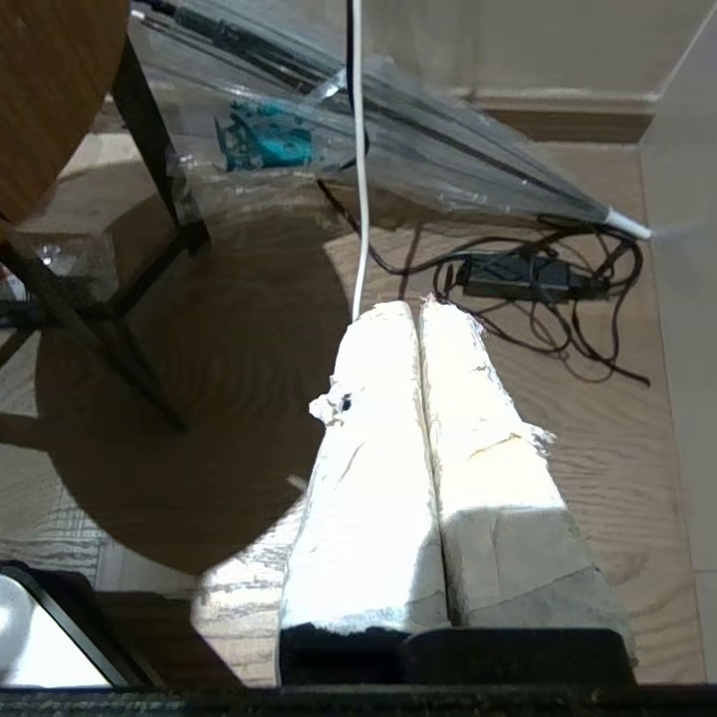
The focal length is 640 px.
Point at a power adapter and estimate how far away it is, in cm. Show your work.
Position in the image: (500, 275)
Endpoints: (459, 272), (608, 284)
Span in the image = √((608 - 459)² + (284 - 272)²) = 149 px
Physical span ≈ 13.3 cm
Distance from the camera = focal length · physical span / span in the image = 640 · 13.3 / 149 = 57.1 cm
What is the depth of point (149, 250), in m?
0.582
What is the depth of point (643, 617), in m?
0.473
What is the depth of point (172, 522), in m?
0.499
